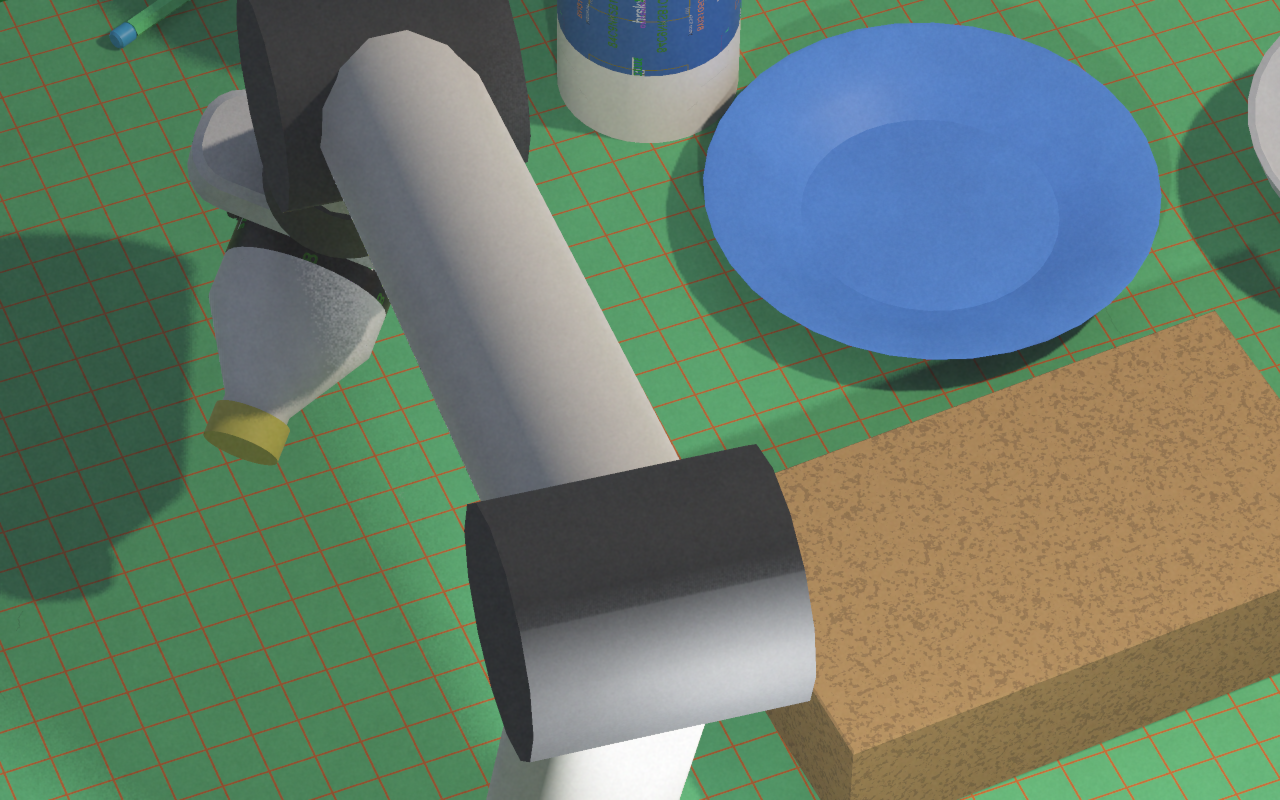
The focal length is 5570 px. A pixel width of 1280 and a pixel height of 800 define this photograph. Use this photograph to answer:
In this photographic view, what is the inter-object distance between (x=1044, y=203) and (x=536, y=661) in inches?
29.43

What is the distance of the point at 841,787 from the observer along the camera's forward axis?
2059 mm

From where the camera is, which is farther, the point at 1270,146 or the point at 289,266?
the point at 1270,146

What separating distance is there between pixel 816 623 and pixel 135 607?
0.27 m

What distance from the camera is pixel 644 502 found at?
159.5 cm

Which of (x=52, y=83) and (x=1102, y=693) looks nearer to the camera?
(x=1102, y=693)

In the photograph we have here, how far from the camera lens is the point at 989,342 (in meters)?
2.21

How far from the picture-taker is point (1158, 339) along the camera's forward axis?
2.17m

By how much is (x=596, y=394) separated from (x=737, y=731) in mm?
463

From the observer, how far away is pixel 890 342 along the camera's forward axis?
2.21 meters

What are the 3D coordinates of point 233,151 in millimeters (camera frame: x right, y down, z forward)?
(-148, -90, 2027)

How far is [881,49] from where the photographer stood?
2319 millimetres

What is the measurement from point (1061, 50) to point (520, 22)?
22.8 centimetres

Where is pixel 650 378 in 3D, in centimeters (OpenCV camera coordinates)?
(0.4, -0.9, 222.3)

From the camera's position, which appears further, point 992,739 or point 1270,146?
point 1270,146

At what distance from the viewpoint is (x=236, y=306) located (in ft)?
6.85

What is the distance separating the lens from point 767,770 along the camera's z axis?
2097 mm
